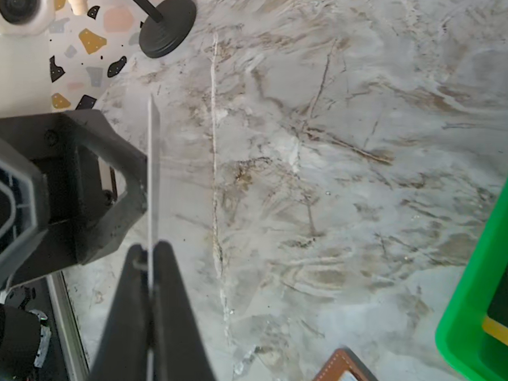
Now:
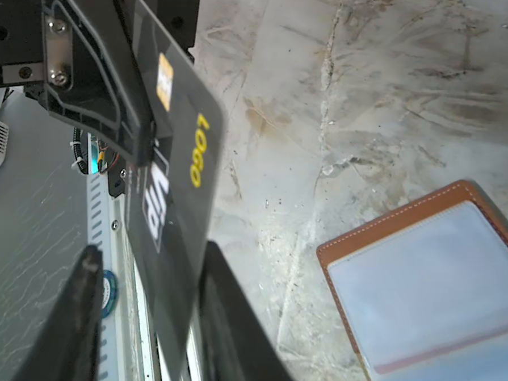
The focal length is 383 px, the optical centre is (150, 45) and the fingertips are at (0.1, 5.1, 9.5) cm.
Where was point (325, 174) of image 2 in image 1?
[237, 373]
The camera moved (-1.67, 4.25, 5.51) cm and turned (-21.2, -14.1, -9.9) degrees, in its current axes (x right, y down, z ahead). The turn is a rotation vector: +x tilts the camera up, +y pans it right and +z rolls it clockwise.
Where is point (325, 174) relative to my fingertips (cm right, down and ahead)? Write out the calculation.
In image 1: (237, 373)
Lens distortion: small, but non-square pixels can throw off triangulation
Depth by eye ≈ 29.3 cm
Right of the camera ≈ 13.4 cm
Down from the camera ≈ 9.2 cm
From the fingertips = (right, down, depth) - fingertips = (13.4, 9.2, 29.3) - (0.1, 5.1, 9.5) = (13.3, 4.1, 19.8) cm
Would closing now pinch that exact spot? no
